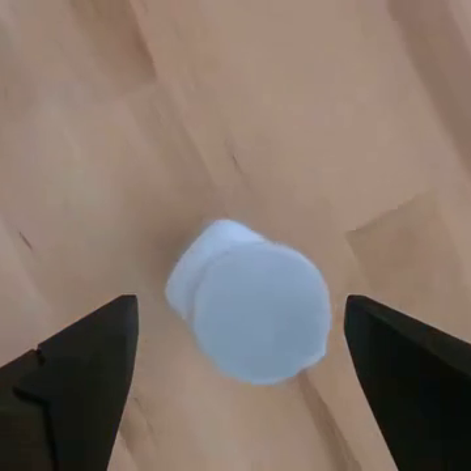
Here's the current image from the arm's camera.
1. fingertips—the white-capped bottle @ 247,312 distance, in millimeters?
Approximately 1 millimeter
